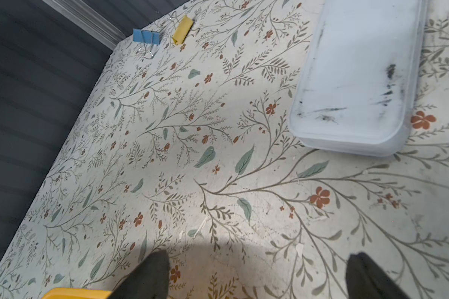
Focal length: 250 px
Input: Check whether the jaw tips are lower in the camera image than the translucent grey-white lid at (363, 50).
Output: yes
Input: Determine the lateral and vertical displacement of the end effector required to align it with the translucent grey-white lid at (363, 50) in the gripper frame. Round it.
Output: 0.08 m to the right, then 0.05 m up
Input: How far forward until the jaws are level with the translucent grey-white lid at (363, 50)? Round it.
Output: 0.14 m
